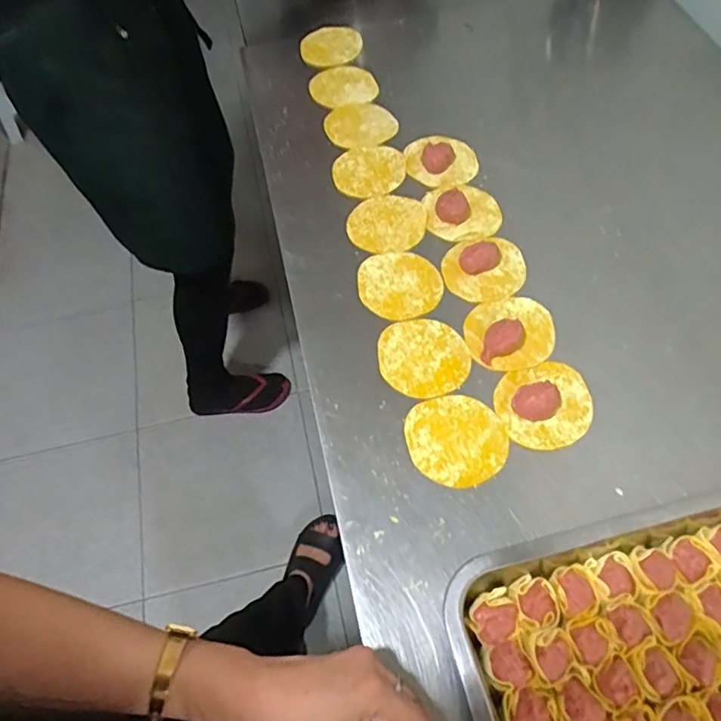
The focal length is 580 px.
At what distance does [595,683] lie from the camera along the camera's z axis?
38.3cm

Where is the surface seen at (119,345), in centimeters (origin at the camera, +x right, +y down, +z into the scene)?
(-61.2, -3.9, 148.3)

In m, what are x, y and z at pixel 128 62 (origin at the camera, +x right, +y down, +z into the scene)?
(-0.306, -0.392, 0.768)

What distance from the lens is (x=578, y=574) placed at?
0.41 meters

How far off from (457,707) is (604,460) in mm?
222

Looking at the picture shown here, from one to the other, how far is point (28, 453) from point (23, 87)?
0.93 metres

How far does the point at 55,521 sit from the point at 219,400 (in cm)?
43.1

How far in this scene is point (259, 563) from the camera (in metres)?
1.24

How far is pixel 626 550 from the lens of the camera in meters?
0.42

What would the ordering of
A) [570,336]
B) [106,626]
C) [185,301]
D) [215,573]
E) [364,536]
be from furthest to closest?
[215,573]
[185,301]
[570,336]
[364,536]
[106,626]

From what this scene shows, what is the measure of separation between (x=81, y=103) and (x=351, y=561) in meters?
0.72

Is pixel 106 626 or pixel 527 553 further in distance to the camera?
pixel 527 553

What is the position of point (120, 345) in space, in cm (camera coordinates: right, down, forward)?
(-60.9, -3.9, 148.0)

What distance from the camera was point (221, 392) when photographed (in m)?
1.39

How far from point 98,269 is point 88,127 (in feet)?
3.24

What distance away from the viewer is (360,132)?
27.87 inches

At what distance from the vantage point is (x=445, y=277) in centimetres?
58.8

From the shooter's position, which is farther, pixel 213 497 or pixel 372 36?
pixel 213 497

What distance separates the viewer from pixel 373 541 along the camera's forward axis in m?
0.47

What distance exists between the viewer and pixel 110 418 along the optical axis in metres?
1.46

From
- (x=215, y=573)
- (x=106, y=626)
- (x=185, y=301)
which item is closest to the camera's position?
(x=106, y=626)

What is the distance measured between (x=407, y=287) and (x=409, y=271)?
1.8 cm

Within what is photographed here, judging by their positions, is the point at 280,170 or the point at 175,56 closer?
the point at 280,170
